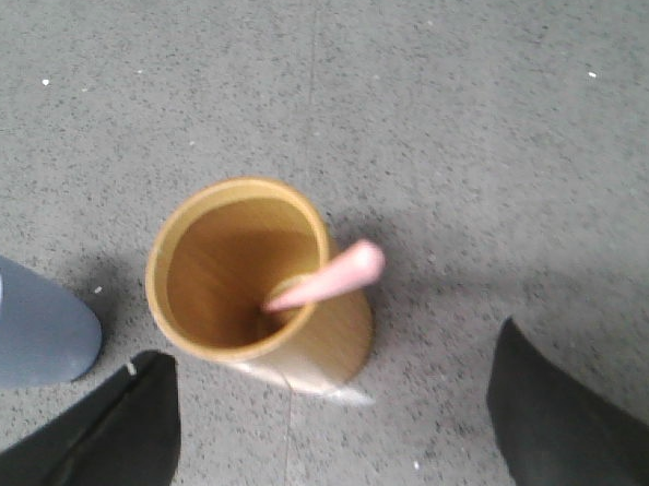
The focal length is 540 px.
nearer the camera, point column 118, row 44 or point column 460, row 329: point column 460, row 329
nearer the camera, point column 354, row 187 or point column 640, row 212: point column 640, row 212
viewer distance to point column 519, row 282 (meters): 0.326
point column 240, row 393 distance to camera (meters): 0.342
Euclidean point column 118, row 44–point column 240, row 393 (meters): 0.334
point column 196, row 414 distance to camera (meters): 0.343
point-to-point distance point column 519, row 282–point column 460, row 329 (meters): 0.045
